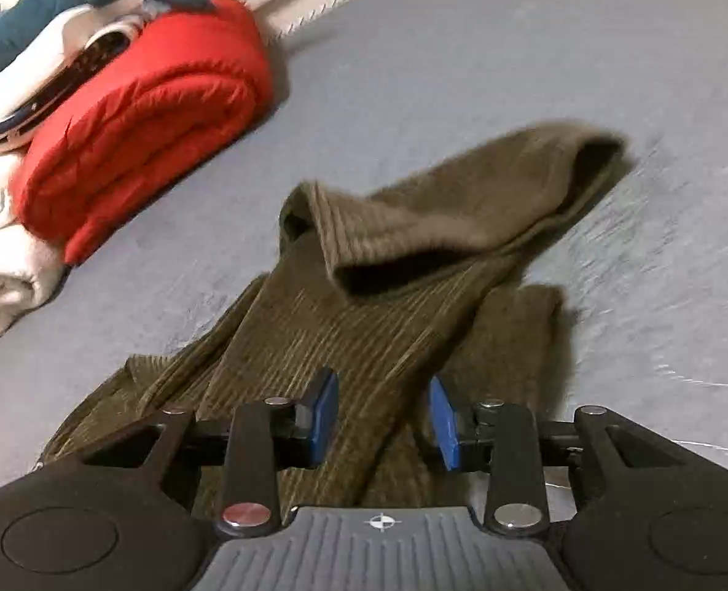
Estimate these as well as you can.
**Of the point at (697, 327) and the point at (622, 251), which is a longer way from the camera?
(A) the point at (697, 327) (B) the point at (622, 251)**
(B) the point at (622, 251)

**Which is nearest the camera out of the point at (727, 284) and the point at (306, 51)?
(A) the point at (306, 51) (B) the point at (727, 284)**
(B) the point at (727, 284)

**Measure how far the point at (637, 49) and the point at (617, 348) are from each other.
(A) 93.0 cm (B) 55.5 cm (C) 33.1 cm (D) 19.7 cm**
(C) 33.1 cm

**Which one is closer to the lens, the point at (617, 348) or the point at (637, 49), in this image?
(A) the point at (617, 348) (B) the point at (637, 49)**
(A) the point at (617, 348)

**Is it more than 4 cm from the camera to the point at (104, 508)?
(A) No (B) Yes**
(B) Yes

